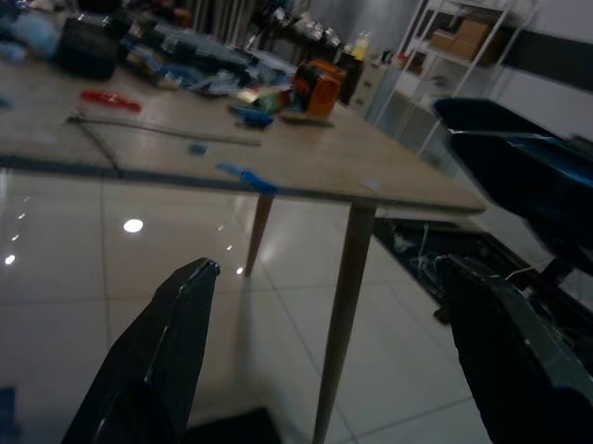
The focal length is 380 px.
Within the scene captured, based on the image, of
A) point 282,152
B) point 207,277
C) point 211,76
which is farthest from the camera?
point 211,76

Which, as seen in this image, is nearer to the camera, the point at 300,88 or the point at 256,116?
the point at 256,116

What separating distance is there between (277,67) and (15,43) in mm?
454

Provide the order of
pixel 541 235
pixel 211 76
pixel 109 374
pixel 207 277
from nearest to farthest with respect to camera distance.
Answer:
pixel 109 374 → pixel 207 277 → pixel 541 235 → pixel 211 76

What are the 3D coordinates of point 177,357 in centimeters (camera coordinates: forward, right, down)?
(7.8, -2.6, 2.8)

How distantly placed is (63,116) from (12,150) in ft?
0.330

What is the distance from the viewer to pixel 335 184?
493 mm

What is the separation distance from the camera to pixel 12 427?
754 mm

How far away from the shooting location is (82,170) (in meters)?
0.341

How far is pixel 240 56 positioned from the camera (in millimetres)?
772

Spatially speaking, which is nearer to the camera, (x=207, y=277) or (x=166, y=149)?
(x=207, y=277)

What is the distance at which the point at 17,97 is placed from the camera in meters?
0.401

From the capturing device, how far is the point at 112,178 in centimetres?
35.5

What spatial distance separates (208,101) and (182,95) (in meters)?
0.040

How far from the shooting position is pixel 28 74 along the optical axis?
459 millimetres

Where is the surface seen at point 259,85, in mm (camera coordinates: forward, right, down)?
(722, -80, -260)

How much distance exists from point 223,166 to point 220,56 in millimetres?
372

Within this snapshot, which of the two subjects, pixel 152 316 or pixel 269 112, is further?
pixel 269 112

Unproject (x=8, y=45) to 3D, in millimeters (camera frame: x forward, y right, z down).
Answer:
(472, -368, -220)

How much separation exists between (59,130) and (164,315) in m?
0.383

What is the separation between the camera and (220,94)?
64.4 centimetres

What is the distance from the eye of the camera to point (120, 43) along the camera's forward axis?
23.49 inches

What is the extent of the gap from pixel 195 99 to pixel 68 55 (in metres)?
0.175
